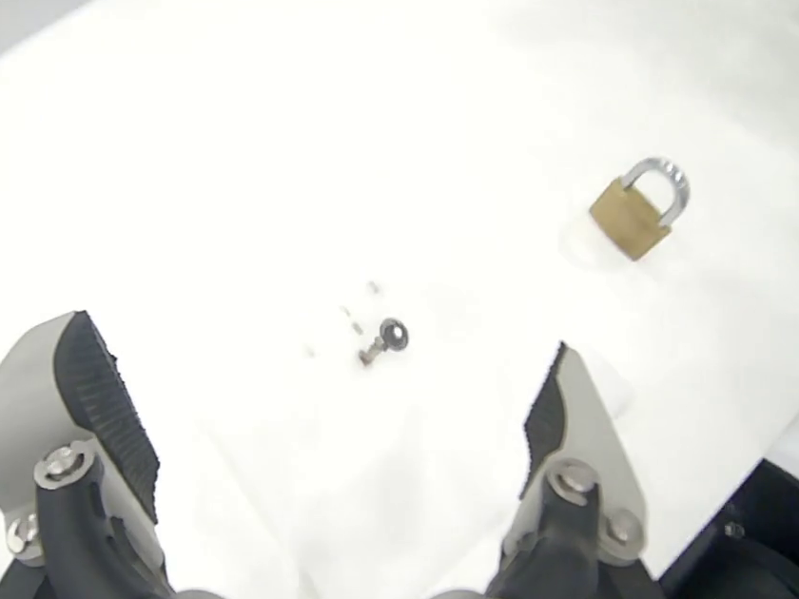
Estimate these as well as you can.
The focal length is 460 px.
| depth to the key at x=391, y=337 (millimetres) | 272 |
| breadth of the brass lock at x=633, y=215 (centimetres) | 5.5 |
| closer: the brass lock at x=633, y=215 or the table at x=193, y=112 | brass lock |
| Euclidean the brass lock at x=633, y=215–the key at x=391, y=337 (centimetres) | 16.2 |
